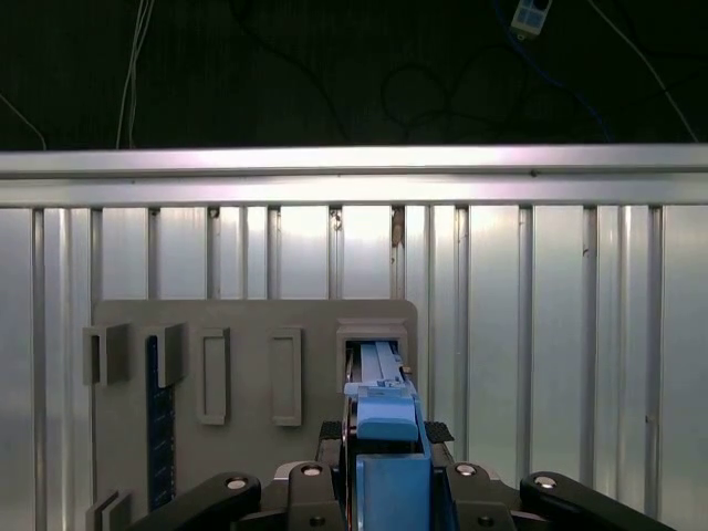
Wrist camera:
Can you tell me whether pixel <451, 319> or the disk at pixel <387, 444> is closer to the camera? The disk at pixel <387, 444>.
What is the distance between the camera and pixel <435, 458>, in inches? Approx. 5.2 inches.
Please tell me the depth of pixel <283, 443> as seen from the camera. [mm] Approx. 274 millimetres.
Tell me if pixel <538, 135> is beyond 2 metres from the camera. No.
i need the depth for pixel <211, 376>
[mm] Approx. 270 millimetres.
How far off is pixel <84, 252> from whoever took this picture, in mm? Approx. 290 millimetres.
